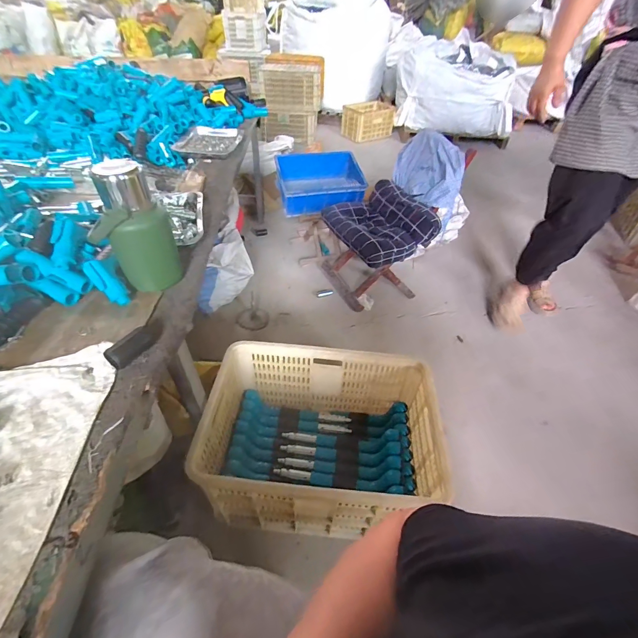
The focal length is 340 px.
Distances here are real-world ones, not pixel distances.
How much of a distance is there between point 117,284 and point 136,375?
0.616 feet

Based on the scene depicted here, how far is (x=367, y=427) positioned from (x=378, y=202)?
94.6 cm

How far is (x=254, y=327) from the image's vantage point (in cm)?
134.8

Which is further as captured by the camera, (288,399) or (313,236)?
(313,236)

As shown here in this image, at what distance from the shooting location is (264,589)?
41.3cm

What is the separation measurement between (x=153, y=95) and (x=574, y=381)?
189.6cm

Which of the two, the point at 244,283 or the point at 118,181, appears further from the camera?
the point at 244,283

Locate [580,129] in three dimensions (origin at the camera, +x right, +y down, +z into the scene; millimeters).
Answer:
(769, -557, 988)

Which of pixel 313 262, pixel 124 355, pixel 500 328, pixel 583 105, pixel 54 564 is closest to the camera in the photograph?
pixel 54 564

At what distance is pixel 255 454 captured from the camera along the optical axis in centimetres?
89.3

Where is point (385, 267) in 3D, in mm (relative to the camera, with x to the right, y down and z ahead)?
(289, -225, 1459)

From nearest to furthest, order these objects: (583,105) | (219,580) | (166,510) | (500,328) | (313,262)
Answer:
(219,580) → (166,510) → (583,105) → (500,328) → (313,262)

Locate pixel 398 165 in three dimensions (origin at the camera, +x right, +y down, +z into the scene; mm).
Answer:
(339, -658, 1437)

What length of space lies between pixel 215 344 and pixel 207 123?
2.618 ft

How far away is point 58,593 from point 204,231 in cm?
60.7

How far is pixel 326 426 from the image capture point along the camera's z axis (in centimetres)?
100.6

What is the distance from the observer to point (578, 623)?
148 millimetres

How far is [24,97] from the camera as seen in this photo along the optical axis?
116.4cm

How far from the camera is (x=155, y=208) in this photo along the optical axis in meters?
0.540

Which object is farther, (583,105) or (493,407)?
(493,407)

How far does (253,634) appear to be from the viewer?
36.6 centimetres

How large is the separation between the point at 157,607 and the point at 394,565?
10.58 inches

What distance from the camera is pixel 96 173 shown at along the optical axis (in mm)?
487
